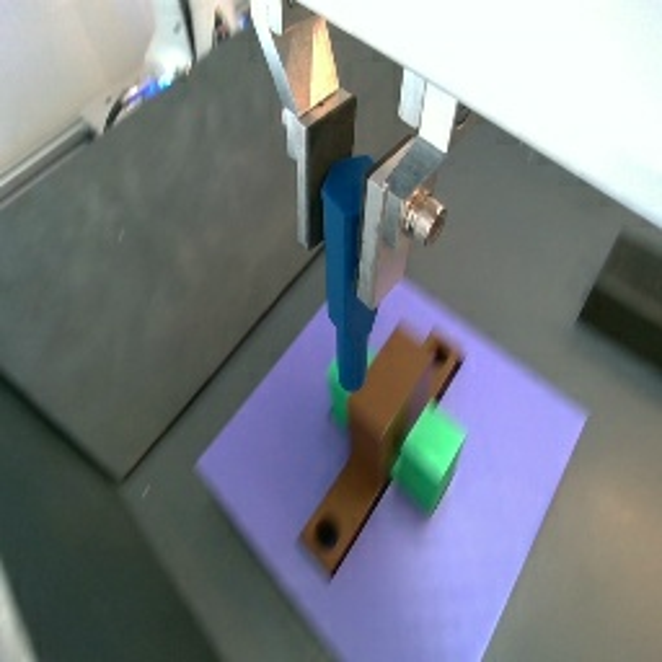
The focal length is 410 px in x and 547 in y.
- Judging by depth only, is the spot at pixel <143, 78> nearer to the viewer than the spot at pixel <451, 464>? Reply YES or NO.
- NO
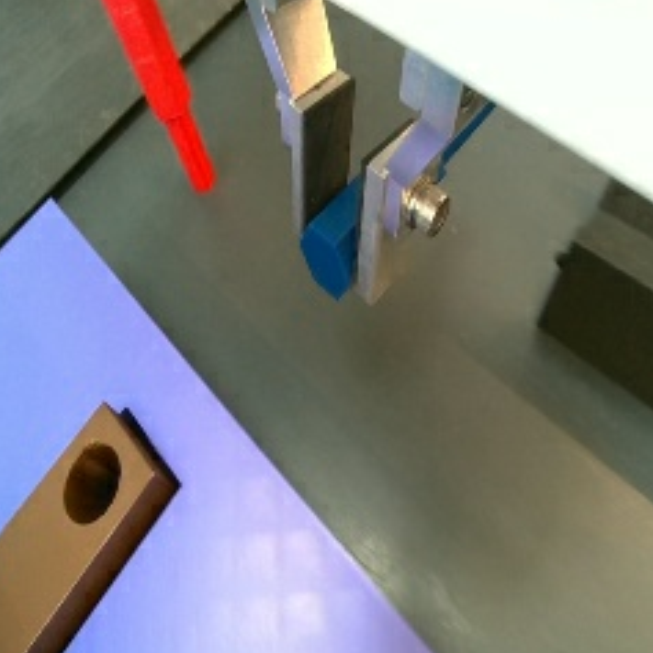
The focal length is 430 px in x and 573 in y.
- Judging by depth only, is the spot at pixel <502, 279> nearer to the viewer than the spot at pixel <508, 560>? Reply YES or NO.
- NO
